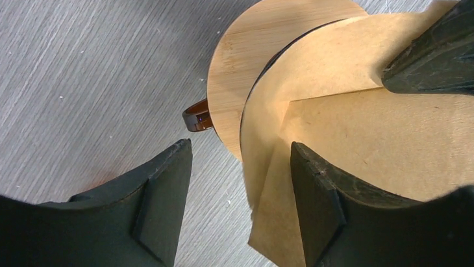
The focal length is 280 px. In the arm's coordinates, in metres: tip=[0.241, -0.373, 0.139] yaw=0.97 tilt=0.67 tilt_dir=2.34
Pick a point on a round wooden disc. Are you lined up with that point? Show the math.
Round wooden disc: at (293, 12)
Where the gripper would land, going straight down: (233, 132)
Gap right in the picture ≈ 0.035 m
Gap up in the picture ≈ 0.071 m
Picture right, in the arm's axes = (cos(yaw), sin(yaw)) = (cos(0.97), sin(0.97)) = (0.565, 0.825)
Picture up, in the arm's axes = (-sin(yaw), cos(yaw)) = (-0.825, 0.565)
Move = gap right · picture right + gap up · picture up = 0.035 · (0.565, 0.825) + 0.071 · (-0.825, 0.565) = (-0.039, 0.069) m
Goal = tip + move = (0.241, -0.373) + (-0.039, 0.069) = (0.202, -0.304) m
Length of the move = √((-0.039)² + 0.069²) = 0.079 m
Lined up (within 0.02 m)? 0.079 ≥ 0.02, so no
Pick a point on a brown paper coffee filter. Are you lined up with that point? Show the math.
Brown paper coffee filter: at (417, 143)
Where the gripper would land, going straight down: (233, 132)
Gap right in the picture ≈ 0.080 m
Gap up in the picture ≈ 0.007 m (measured in the arm's xy plane; from this camera angle, the point appears below the landing spot)
Picture right, in the arm's axes = (cos(yaw), sin(yaw)) = (cos(0.97), sin(0.97)) = (0.565, 0.825)
Picture up, in the arm's axes = (-sin(yaw), cos(yaw)) = (-0.825, 0.565)
Move = gap right · picture right + gap up · picture up = 0.080 · (0.565, 0.825) + 0.007 · (-0.825, 0.565) = (0.039, 0.070) m
Goal = tip + move = (0.241, -0.373) + (0.039, 0.070) = (0.280, -0.303) m
Length of the move = √(0.039² + 0.070²) = 0.080 m
Lined up (within 0.02 m)? 0.080 ≥ 0.02, so no
